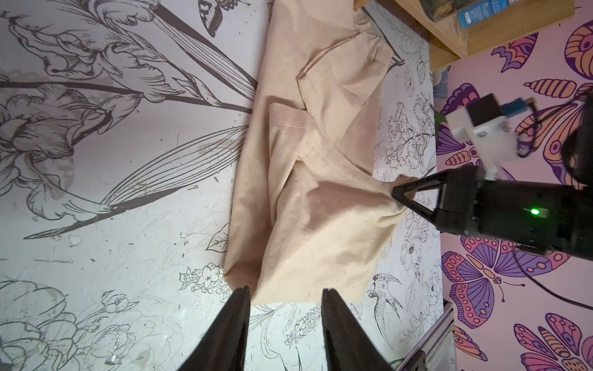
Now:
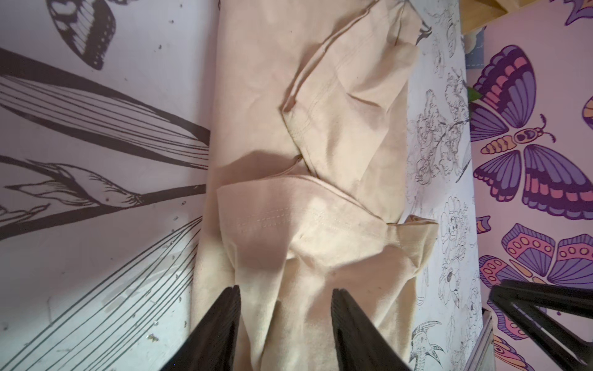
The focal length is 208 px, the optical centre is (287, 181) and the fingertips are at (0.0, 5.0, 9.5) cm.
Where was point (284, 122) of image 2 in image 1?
[298, 85]
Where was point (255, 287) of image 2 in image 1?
[284, 154]
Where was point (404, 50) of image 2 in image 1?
[376, 65]
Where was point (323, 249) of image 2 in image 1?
[318, 170]
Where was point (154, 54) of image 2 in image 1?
[236, 36]
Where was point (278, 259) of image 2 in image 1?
[297, 146]
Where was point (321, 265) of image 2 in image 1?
[317, 176]
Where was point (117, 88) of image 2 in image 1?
[219, 48]
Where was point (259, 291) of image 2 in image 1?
[286, 157]
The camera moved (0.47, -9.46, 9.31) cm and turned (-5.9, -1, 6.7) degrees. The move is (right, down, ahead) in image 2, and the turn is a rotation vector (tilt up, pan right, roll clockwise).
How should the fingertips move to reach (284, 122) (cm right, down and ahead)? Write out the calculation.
Match in image 1: (298, 85)
Lens distortion: small, but non-square pixels can throw off triangulation
Depth ≈ 14.2 cm
Right of the camera ≈ -0.2 cm
Down from the camera ≈ -3.8 cm
From the fingertips = (right, down, depth) - fingertips = (-0.2, -3.8, 14.2) - (0.0, 5.0, 9.5) = (-0.2, -8.8, 4.7) cm
Between the fingers? no
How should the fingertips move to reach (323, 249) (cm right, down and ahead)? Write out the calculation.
Match in image 1: (318, 170)
Lens distortion: small
Corrected for the turn = (318, 170) rotated by (5.9, 1, -6.7) degrees = (319, 144)
Disparity in y = 144 - 249 = -105 px
Pixels from centre = 144 - 181 = -37 px
Depth = (focal length · move down - pixels from centre · move ahead) / disparity = (208 · (-9.46) - (-37) · 9.31) / (-105) = (-1967.68 - (-344.47)) / (-105) = -1623.21 / (-105) = 15.5 cm
Right of the camera ≈ 2.7 cm
Down from the camera ≈ 4.8 cm
From the fingertips = (right, down, depth) - fingertips = (2.7, 4.8, 15.5) - (0.0, 5.0, 9.5) = (2.7, -0.2, 6.0) cm
Between the fingers? no
